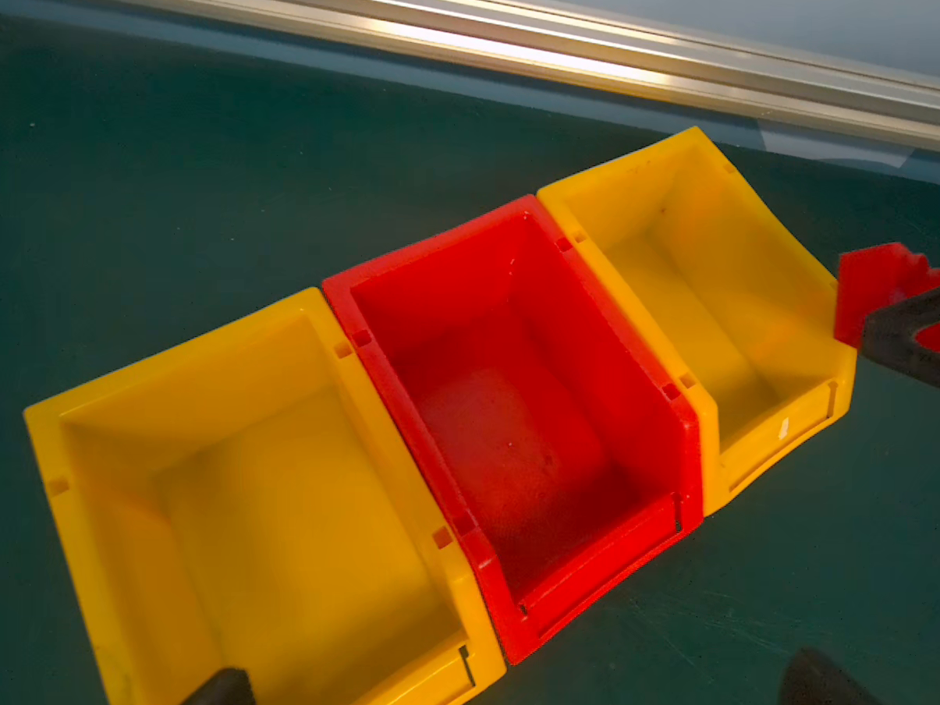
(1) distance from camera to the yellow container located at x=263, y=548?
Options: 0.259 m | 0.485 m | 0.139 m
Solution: 0.259 m
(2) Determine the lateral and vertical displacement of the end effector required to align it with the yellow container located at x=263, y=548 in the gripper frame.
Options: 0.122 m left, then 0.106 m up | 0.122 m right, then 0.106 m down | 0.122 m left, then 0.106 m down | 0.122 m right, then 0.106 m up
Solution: 0.122 m left, then 0.106 m down
